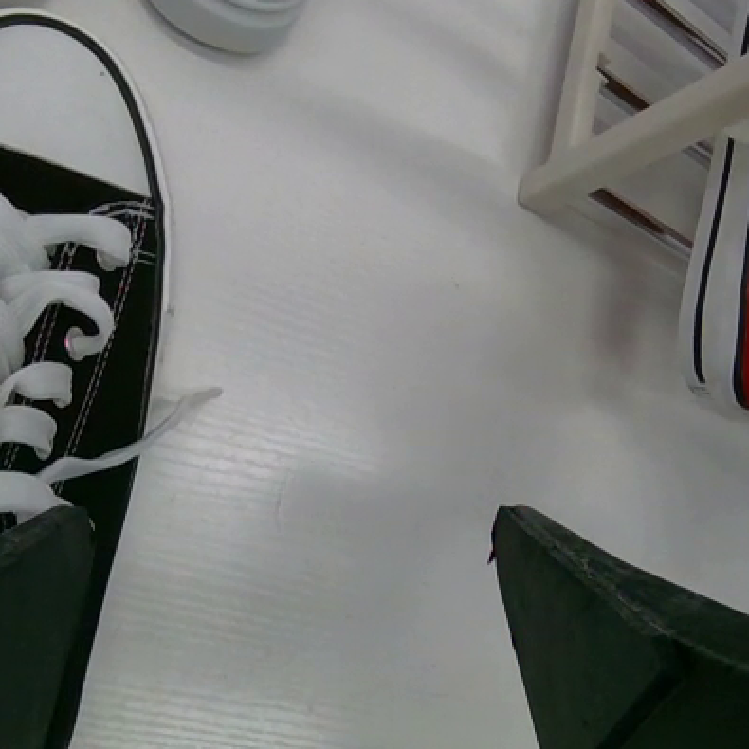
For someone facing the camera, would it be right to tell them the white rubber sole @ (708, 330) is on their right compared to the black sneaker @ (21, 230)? no
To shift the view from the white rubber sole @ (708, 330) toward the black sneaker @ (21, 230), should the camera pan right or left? left
